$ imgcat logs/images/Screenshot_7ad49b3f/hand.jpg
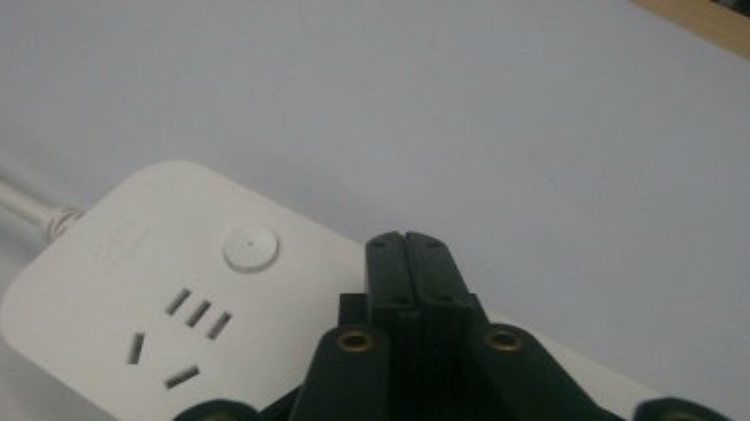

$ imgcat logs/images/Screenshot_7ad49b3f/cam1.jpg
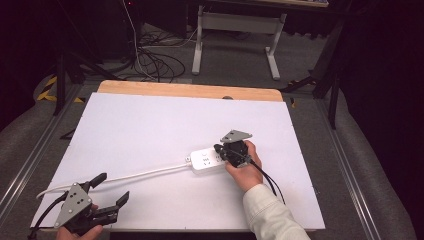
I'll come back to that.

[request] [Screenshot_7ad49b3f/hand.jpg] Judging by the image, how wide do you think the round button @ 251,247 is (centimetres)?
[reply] approximately 1.4 cm
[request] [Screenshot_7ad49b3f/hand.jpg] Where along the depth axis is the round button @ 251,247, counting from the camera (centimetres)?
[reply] approximately 11.7 cm
